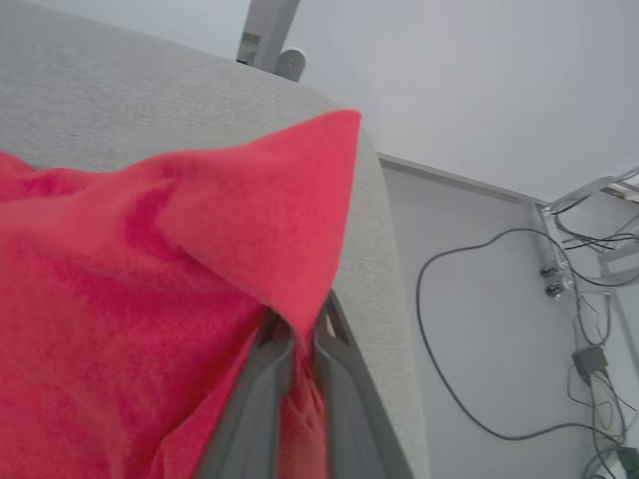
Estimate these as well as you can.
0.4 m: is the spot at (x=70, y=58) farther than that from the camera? No
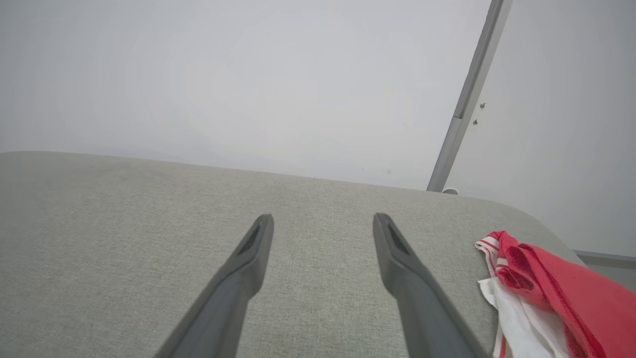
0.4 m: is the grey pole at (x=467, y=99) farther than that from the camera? Yes
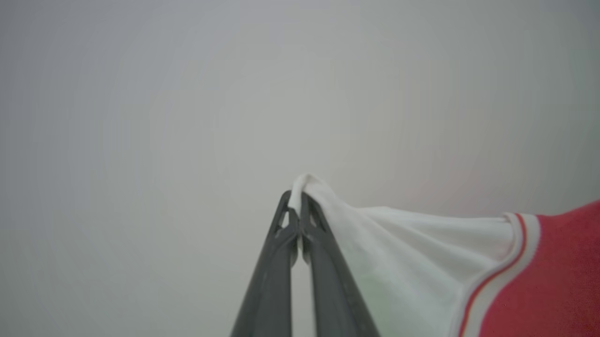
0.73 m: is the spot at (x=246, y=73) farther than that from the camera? No
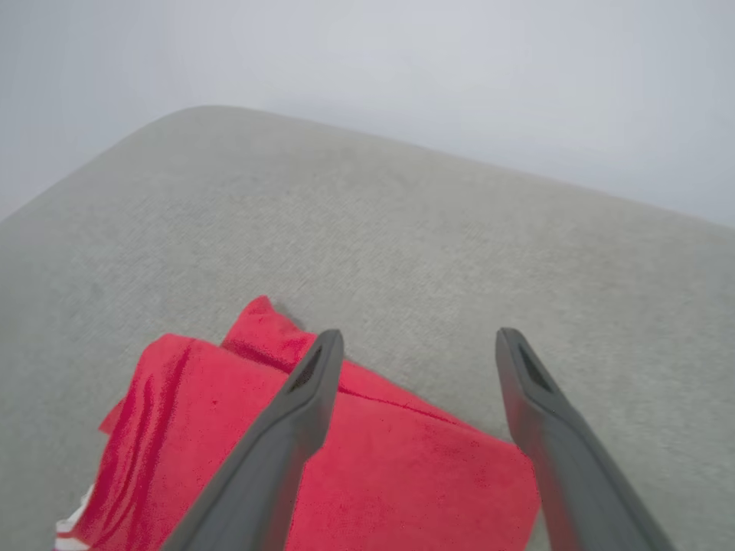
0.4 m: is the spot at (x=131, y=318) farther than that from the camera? No
